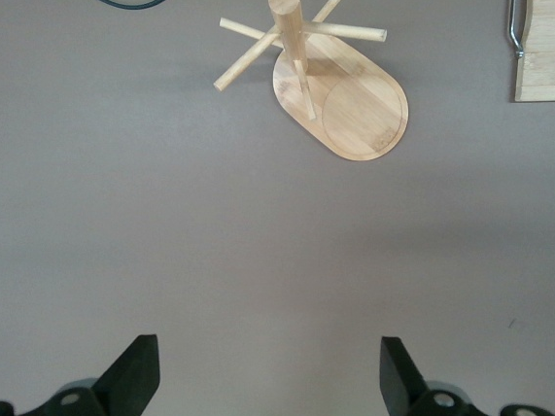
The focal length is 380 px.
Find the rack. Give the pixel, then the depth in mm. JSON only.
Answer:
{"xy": [341, 86], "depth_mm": 561}

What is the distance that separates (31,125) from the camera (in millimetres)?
626

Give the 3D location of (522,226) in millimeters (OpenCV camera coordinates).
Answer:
(391, 30, 581)

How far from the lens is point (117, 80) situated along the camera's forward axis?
601 millimetres

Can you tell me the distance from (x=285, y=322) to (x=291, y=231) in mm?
161

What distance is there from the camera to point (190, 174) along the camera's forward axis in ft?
2.023

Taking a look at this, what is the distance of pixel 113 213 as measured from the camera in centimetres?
63.9

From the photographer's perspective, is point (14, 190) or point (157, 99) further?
point (14, 190)

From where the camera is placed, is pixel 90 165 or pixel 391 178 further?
pixel 90 165

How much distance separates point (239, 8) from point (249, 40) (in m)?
0.047

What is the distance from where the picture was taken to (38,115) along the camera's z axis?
2.042 feet

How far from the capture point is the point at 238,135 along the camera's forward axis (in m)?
0.598

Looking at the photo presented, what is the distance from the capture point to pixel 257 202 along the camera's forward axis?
614 mm

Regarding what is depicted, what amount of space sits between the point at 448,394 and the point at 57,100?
687 mm

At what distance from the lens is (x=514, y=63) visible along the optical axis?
1.777ft

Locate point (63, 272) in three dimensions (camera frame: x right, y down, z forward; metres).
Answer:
(-0.373, 0.113, 0.666)

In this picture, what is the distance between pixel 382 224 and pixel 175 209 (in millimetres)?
339

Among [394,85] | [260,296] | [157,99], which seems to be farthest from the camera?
[260,296]
